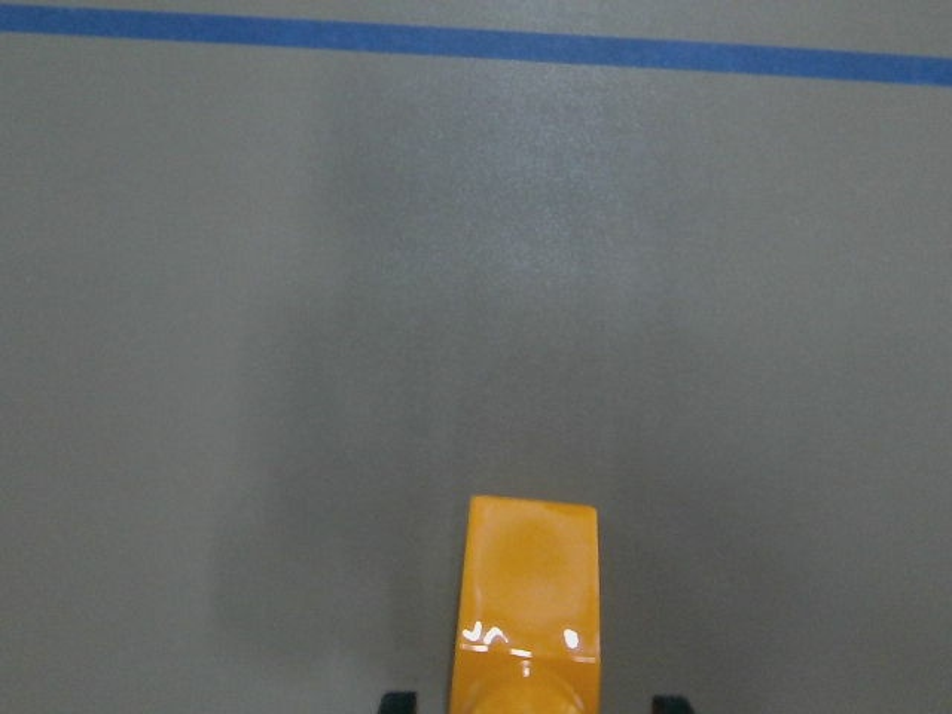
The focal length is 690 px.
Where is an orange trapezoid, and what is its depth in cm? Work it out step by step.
Pixel: (524, 588)
Edges: (459, 604), (600, 610)
Size in the image = sqrt((600 - 459)^2 + (610 - 604)^2) = 141 px
Real size: about 3.2 cm
Distance from the camera = focal length * real size / size in the image = 690 * 3.2 / 141 = 15.7 cm
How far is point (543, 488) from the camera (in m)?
0.189
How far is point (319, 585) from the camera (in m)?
0.185
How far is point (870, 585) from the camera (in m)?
0.183
